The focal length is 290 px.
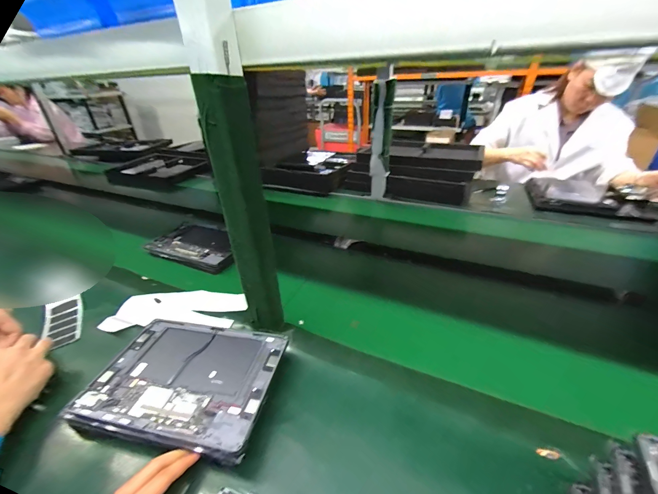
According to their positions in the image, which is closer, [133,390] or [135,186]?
[133,390]

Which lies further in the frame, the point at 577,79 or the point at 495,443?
the point at 577,79

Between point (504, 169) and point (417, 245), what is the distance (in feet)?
1.62

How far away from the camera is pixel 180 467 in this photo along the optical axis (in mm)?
323

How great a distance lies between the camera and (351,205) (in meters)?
1.08

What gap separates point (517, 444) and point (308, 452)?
0.26 m

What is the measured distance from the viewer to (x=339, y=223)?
1322 millimetres

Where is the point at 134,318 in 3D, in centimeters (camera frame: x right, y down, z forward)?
(-37.6, 13.7, 55.9)

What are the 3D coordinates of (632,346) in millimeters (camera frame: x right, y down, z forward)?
(763, 250, 727)

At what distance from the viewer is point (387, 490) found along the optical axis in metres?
0.34

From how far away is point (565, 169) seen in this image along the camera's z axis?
119.4 centimetres

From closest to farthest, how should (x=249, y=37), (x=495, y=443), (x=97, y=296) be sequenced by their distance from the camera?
1. (x=249, y=37)
2. (x=495, y=443)
3. (x=97, y=296)

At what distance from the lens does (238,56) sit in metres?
0.32

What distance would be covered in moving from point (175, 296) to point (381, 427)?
46.7 cm

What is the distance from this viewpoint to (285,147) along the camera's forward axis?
1.32 m

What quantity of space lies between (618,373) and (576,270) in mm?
910

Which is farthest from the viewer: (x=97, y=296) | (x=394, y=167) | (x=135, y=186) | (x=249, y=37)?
(x=135, y=186)

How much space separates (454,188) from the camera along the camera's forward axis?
968 mm

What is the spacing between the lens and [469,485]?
0.33 metres

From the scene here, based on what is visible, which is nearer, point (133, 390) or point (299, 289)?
point (133, 390)

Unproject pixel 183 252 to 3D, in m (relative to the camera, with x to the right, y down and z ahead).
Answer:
(-0.360, 0.013, 0.717)

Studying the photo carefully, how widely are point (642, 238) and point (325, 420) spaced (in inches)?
36.30

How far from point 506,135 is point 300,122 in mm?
896
